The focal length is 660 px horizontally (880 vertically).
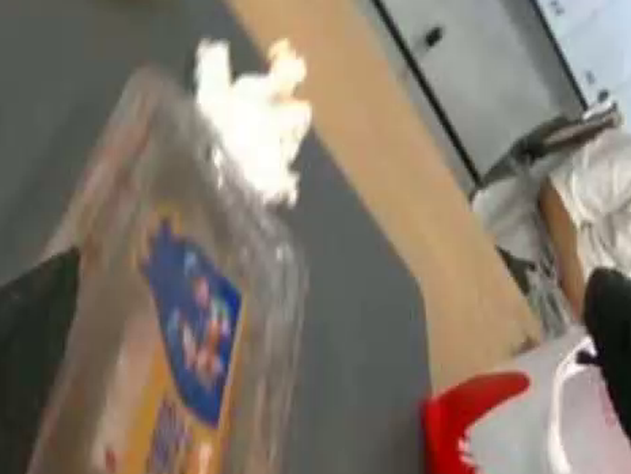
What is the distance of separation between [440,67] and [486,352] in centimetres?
303.4

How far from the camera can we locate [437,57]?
353.3cm

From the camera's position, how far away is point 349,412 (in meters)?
0.377

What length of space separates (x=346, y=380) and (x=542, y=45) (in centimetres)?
336.7

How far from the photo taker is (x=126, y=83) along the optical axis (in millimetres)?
318

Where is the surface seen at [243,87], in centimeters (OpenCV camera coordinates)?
(-4.0, -6.1, 36.7)

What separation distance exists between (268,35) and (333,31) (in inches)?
6.03

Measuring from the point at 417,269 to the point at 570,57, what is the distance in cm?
307.4

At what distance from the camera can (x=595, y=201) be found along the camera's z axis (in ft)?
6.815

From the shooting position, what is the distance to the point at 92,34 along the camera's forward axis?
1.020 feet

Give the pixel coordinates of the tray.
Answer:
(173, 452)

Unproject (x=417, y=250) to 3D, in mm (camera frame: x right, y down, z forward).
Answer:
(88, 10, 591)

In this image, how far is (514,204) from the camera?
6.940ft

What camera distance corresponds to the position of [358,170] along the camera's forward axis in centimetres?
54.3

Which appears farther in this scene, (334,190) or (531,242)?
(531,242)

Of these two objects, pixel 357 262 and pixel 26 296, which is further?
pixel 357 262

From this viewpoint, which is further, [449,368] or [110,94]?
[449,368]

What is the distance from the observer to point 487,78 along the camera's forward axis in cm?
358.4
